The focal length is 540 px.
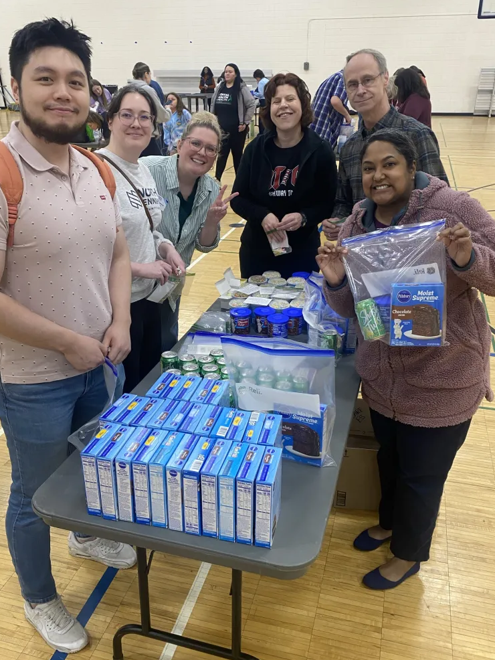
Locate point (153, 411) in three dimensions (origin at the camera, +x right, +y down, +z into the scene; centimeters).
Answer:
(-29, 25, 163)

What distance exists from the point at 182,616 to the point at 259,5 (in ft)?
58.8

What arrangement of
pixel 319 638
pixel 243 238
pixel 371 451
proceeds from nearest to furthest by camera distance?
pixel 319 638, pixel 371 451, pixel 243 238

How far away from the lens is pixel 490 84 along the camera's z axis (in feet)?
53.1

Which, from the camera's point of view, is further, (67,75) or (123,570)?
(123,570)

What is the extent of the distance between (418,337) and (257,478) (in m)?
0.73

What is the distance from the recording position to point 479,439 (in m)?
3.21

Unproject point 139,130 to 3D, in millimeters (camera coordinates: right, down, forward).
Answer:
(-455, -838, 2293)

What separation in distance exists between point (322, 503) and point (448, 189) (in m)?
1.10

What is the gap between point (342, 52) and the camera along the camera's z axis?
16516 millimetres

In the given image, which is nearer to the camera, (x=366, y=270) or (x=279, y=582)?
(x=366, y=270)

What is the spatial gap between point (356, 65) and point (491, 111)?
54.5ft

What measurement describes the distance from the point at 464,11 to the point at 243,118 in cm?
1007

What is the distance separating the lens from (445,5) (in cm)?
1551

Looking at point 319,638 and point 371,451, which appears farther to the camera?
point 371,451

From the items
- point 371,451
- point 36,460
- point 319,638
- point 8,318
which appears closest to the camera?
point 8,318

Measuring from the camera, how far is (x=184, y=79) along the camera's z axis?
57.6 ft

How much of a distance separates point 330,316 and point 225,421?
1.00 metres

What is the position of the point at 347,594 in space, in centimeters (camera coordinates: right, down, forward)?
(42, 111, 225)

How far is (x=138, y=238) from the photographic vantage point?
7.53 feet

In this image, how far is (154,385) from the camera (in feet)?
5.98

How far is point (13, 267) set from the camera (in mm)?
1499

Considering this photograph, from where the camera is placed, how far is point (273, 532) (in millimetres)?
1388
